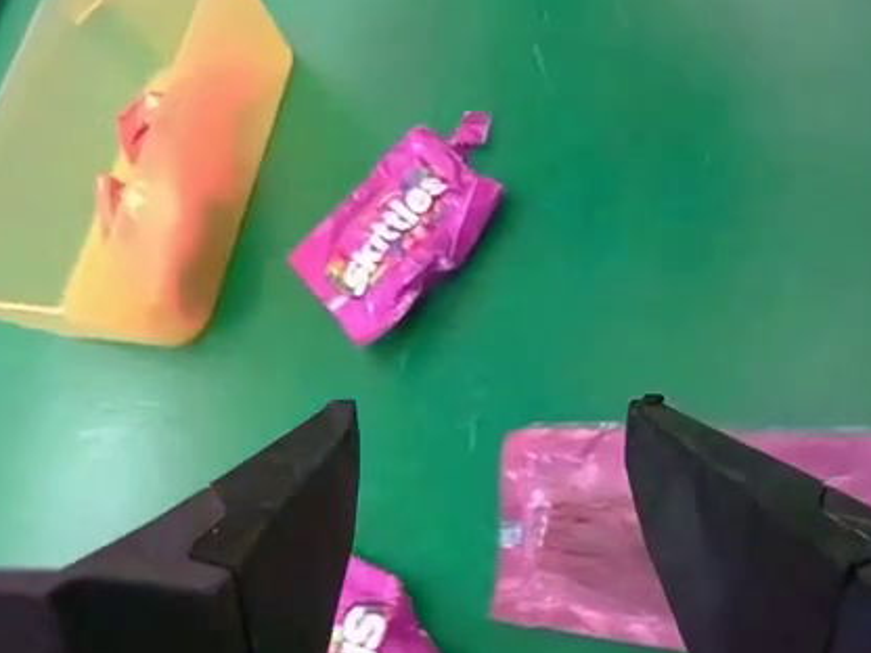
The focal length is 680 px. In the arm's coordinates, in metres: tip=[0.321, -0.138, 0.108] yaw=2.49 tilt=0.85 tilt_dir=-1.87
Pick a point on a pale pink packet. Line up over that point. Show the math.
Pale pink packet: at (595, 536)
Spot straight below the gripper: (606, 518)
Offset right in the image ≈ -0.004 m
Offset up in the image ≈ -0.005 m
Image right, in the arm's axes = (cos(yaw), sin(yaw)) = (cos(2.49), sin(2.49)) = (-0.795, 0.606)
Image up, in the arm's axes = (-sin(yaw), cos(yaw)) = (-0.606, -0.795)
Move = offset right · image right + offset up · image up = -0.004 · (-0.795, 0.606) + (-0.005) · (-0.606, -0.795) = (0.006, 0.002) m
New position = tip + move = (0.321, -0.138) + (0.006, 0.002) = (0.327, -0.136) m
Length of the move = √(0.006² + 0.002²) = 0.006 m
Lined up already (within 0.02 m)? 0.006 < 0.02, so yes
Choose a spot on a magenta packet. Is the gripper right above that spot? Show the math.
Magenta packet: at (375, 647)
Spot straight below the gripper: (606, 518)
Offset right in the image ≈ -0.073 m
Offset up in the image ≈ -0.035 m
Image right, in the arm's axes = (cos(yaw), sin(yaw)) = (cos(2.49), sin(2.49)) = (-0.795, 0.606)
Image up, in the arm's axes = (-sin(yaw), cos(yaw)) = (-0.606, -0.795)
Move = offset right · image right + offset up · image up = -0.073 · (-0.795, 0.606) + (-0.035) · (-0.606, -0.795) = (0.079, -0.016) m
New position = tip + move = (0.321, -0.138) + (0.079, -0.016) = (0.400, -0.154) m
Length of the move = √(0.079² + (-0.016)²) = 0.081 m
Lined up (within 0.02 m)? 0.081 ≥ 0.02, so no
